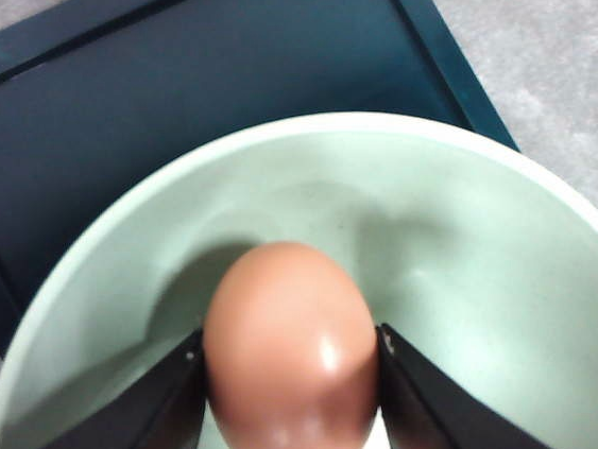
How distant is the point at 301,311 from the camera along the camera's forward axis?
10.4cm

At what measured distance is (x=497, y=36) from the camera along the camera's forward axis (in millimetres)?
161

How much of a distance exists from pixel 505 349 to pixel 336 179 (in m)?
0.063

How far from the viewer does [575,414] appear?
11.0 cm

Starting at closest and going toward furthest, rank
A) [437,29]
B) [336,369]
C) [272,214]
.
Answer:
[336,369], [272,214], [437,29]

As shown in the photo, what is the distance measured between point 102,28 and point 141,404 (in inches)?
4.38

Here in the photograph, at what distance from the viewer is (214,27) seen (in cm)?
14.9

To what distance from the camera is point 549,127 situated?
0.522 ft

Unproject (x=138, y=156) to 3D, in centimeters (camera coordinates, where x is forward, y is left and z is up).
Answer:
(14.4, 4.8, 2.0)

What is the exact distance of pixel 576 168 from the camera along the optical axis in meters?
0.159

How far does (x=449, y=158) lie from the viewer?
0.328 ft

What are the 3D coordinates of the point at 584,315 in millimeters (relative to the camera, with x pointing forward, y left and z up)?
(106, -62, -20)

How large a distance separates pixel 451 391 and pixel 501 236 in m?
0.042

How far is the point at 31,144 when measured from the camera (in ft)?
0.462

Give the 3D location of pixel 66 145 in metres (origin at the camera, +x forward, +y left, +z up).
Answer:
(0.142, 0.068, 0.023)

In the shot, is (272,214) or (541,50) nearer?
(272,214)

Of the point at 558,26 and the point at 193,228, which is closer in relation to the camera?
the point at 193,228

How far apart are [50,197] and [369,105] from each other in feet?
0.325

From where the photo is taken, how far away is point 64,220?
140 millimetres

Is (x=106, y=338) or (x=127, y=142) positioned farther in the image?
(x=127, y=142)

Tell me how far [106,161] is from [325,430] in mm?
97

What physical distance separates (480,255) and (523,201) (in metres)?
0.026

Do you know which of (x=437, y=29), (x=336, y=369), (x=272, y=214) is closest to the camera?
(x=336, y=369)
